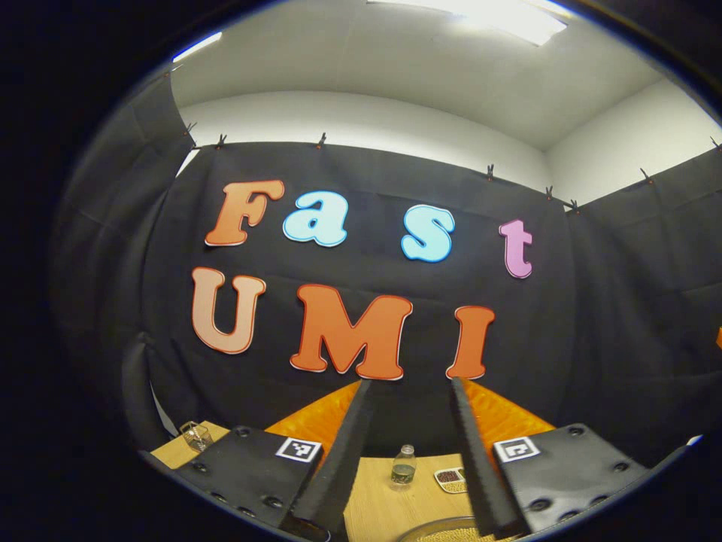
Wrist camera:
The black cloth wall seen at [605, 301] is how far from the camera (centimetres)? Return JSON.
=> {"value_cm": 48.5}
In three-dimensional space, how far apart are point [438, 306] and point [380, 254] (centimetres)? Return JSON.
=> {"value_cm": 22.0}
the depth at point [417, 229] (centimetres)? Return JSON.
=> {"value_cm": 64.0}
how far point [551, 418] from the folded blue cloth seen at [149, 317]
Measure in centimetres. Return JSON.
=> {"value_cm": null}
